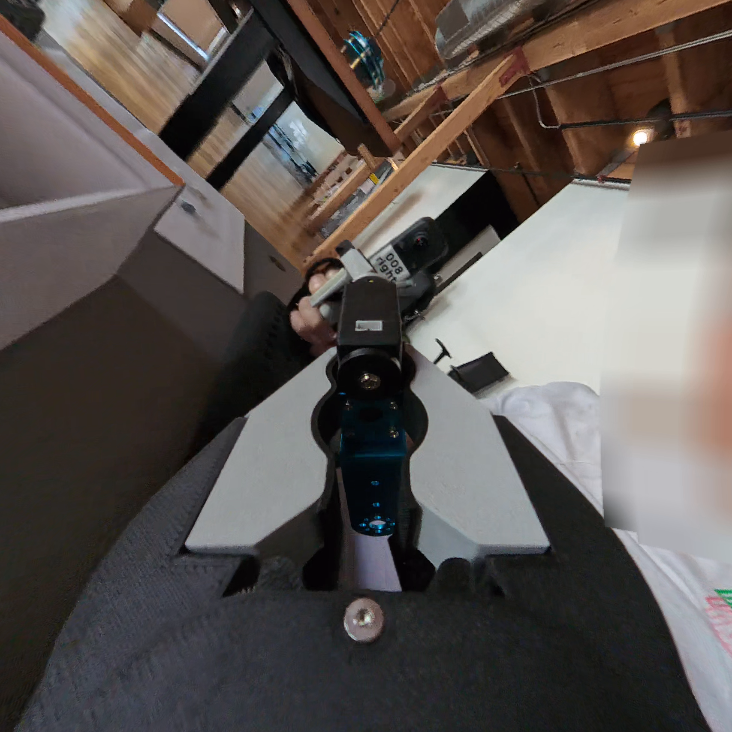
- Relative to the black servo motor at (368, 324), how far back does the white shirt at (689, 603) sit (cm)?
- 10.9cm
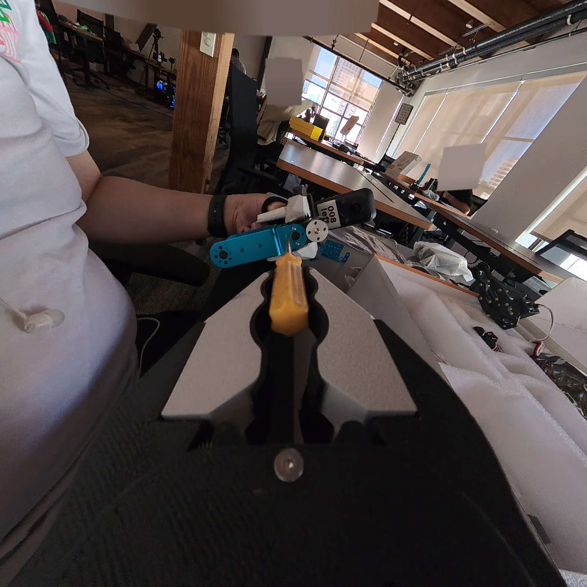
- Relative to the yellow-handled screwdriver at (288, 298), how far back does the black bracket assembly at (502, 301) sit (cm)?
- 27.0cm
